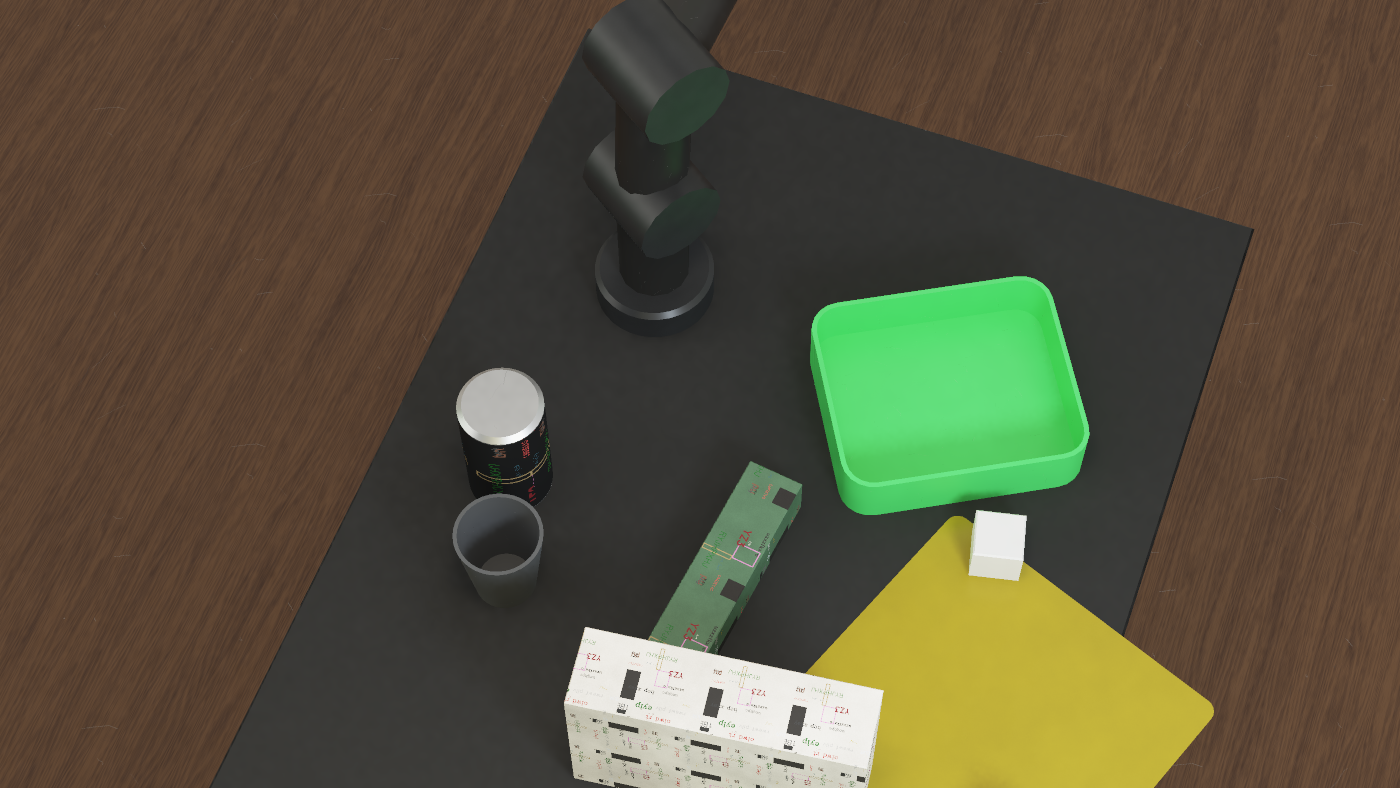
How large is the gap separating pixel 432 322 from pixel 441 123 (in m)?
0.279

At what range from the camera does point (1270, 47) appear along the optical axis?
306.3cm

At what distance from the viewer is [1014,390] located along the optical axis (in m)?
2.008

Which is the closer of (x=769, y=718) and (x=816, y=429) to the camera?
(x=769, y=718)

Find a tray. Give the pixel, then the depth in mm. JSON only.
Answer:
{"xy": [947, 395], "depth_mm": 2006}

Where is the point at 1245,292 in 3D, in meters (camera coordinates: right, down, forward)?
(0.629, -0.117, 2.891)

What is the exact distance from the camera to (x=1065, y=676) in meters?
1.889

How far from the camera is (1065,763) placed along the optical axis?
1.855 metres

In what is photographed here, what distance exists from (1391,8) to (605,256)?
1.454 m

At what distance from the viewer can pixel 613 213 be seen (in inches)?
75.61

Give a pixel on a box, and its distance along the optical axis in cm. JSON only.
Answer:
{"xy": [730, 562], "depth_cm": 189.4}

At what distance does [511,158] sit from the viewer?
298.8 cm

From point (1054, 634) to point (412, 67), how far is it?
1.429 m

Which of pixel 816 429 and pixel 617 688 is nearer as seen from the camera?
pixel 617 688

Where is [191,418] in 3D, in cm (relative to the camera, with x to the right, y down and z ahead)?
(-57.1, 2.8, 281.6)

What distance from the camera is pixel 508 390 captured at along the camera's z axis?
1873 millimetres

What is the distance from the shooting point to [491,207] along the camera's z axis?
295.4 cm

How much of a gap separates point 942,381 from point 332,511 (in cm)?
96.7

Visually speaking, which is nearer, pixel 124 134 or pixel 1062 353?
pixel 1062 353
